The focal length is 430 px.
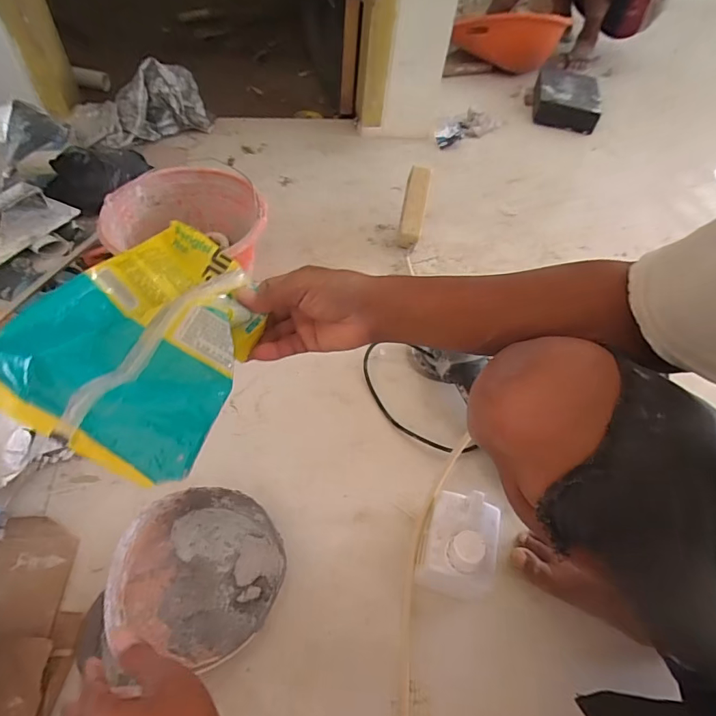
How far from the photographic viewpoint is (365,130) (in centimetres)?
128.5

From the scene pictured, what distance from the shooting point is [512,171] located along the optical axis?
1.212m

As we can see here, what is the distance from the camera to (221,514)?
557 mm

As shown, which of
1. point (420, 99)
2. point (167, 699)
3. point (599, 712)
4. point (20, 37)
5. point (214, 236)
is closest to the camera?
point (167, 699)

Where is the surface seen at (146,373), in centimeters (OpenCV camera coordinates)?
(-16.0, 1.2, 32.7)

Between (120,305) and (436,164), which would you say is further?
(436,164)

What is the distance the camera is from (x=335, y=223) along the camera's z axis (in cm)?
100.0

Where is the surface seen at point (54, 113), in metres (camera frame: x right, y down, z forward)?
(-0.777, -0.628, 1.112)

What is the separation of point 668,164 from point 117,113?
5.139 ft

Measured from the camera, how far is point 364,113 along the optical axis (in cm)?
124.3

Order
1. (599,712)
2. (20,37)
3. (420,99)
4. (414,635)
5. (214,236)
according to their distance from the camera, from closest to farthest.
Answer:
(599,712) → (414,635) → (214,236) → (20,37) → (420,99)

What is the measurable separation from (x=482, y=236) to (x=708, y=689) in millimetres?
873

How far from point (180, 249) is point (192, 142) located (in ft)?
3.237

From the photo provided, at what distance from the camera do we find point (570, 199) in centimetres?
115.2

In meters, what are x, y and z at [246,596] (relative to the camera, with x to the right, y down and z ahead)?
(-0.128, 0.275, 0.500)

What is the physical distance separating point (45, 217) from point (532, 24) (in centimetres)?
170.2

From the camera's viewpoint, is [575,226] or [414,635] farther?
[575,226]

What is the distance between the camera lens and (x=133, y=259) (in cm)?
35.9

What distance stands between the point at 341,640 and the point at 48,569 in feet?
1.172

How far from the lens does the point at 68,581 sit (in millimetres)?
512

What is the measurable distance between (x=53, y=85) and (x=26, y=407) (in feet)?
3.886

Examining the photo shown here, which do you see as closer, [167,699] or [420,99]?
[167,699]

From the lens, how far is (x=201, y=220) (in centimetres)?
83.4
